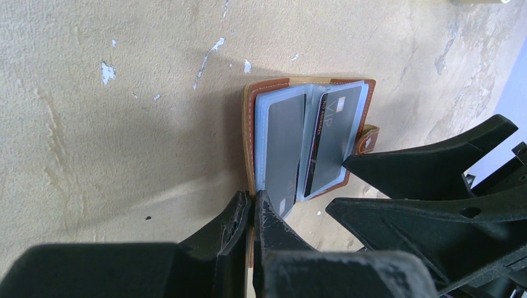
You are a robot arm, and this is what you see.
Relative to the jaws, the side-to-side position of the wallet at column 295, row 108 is 2.5 centimetres right.
